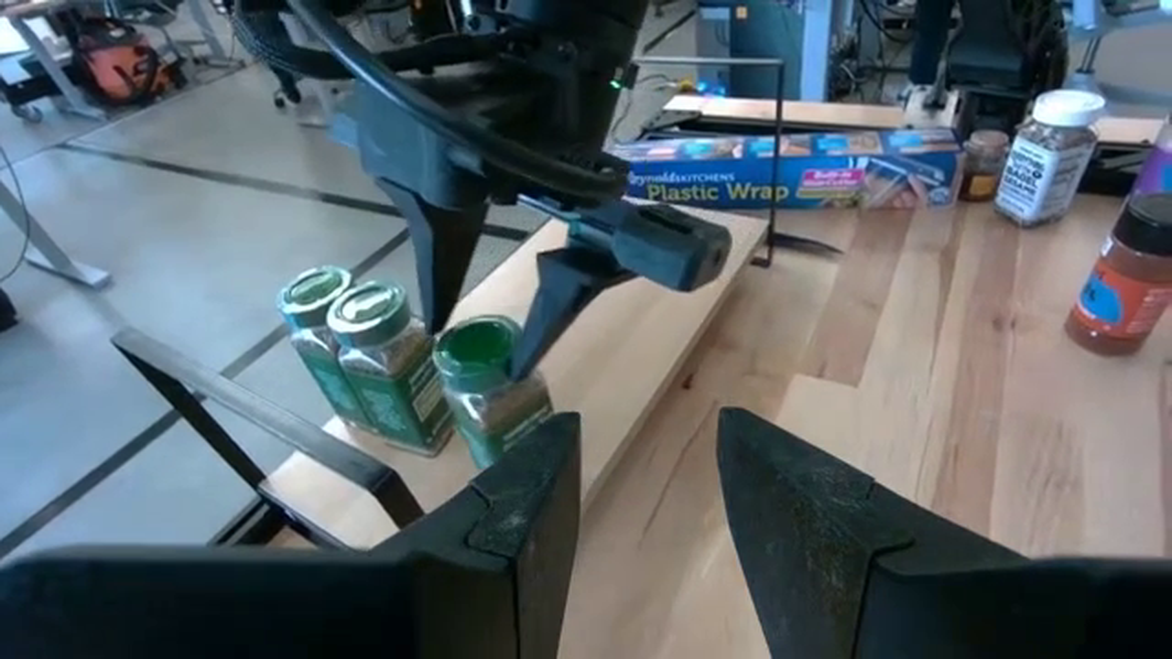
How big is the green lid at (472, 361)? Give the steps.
Actual size ~ 3.8 cm
Edges: (465, 390), (484, 317)
Size in pixels = sqrt((484 - 465)**2 + (390 - 317)**2) = 75 px
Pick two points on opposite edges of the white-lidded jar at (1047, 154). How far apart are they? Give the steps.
Actual size ~ 5.9 cm
Edges: (1016, 141), (1084, 171)
Size in pixels = sqrt((1084 - 1016)**2 + (171 - 141)**2) = 74 px
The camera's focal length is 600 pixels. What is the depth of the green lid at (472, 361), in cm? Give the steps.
Distance = focal length * actual size / size in pixels = 600 * 3.8 / 75 = 30.4 cm
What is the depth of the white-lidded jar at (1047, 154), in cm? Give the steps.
Distance = focal length * actual size / size in pixels = 600 * 5.9 / 74 = 47.8 cm
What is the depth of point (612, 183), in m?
0.205
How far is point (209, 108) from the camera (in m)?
4.251
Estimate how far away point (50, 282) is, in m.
2.586
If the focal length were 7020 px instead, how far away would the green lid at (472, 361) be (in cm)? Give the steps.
Distance = focal length * actual size / size in pixels = 7020 * 3.8 / 75 = 355.7 cm
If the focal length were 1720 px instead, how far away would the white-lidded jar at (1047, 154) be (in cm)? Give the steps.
Distance = focal length * actual size / size in pixels = 1720 * 5.9 / 74 = 137.1 cm
